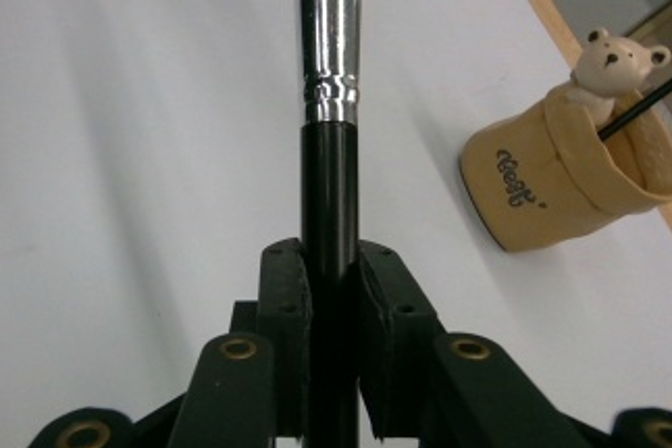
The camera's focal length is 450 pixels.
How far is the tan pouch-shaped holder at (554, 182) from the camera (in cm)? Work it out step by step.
True size ≈ 7.1 cm
Edge pixels: (544, 99), (595, 229)
Size in pixels = √((595 − 544)² + (229 − 99)²) = 140 px
Depth = focal length × true size / size in pixels = 450 × 7.1 / 140 = 22.8 cm
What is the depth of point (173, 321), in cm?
17.5
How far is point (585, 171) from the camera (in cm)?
21.1
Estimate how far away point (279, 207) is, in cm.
21.5
